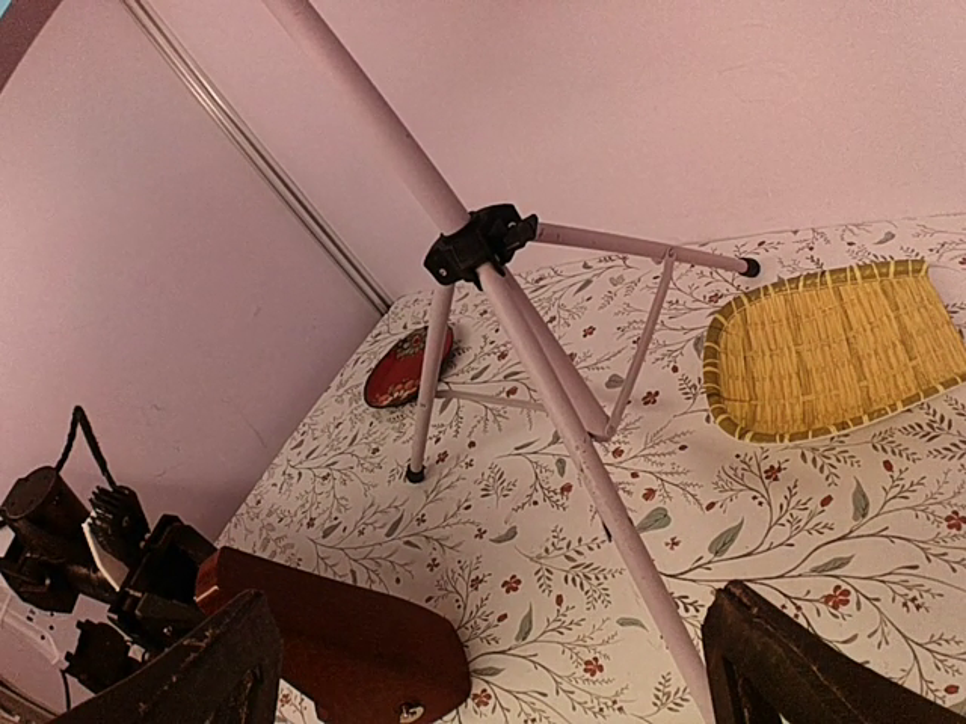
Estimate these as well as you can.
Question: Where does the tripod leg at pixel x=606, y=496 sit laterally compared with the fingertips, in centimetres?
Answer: right: 5.8 centimetres

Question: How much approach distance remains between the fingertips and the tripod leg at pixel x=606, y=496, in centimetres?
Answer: 12.5 centimetres

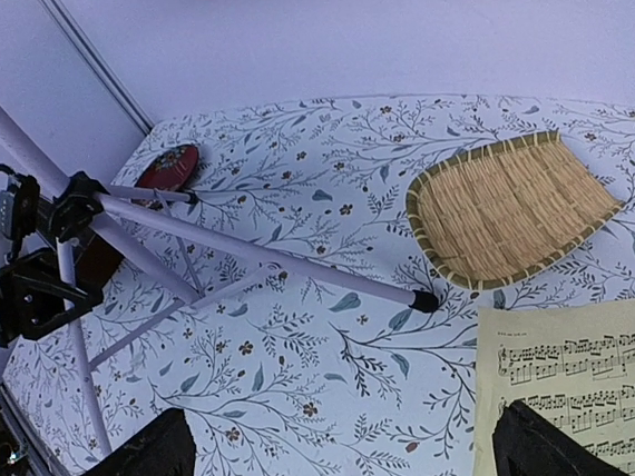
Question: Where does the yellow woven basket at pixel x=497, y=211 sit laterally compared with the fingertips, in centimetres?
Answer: right: 16.7 centimetres

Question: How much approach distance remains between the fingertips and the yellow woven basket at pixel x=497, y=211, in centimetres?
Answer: 29.1 centimetres

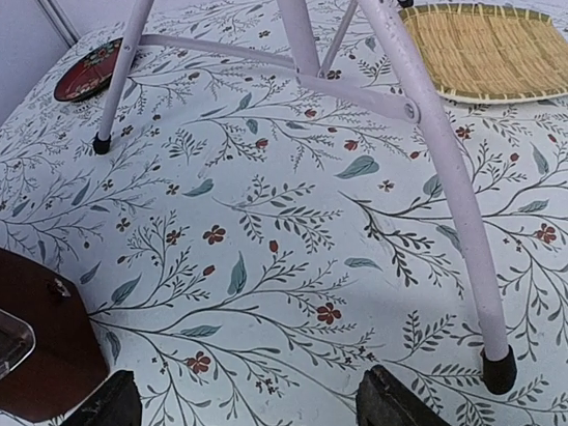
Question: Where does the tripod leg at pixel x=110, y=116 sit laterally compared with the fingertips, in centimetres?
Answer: left: 13.2 centimetres

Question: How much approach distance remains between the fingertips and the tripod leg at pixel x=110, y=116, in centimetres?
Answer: 26.9 centimetres

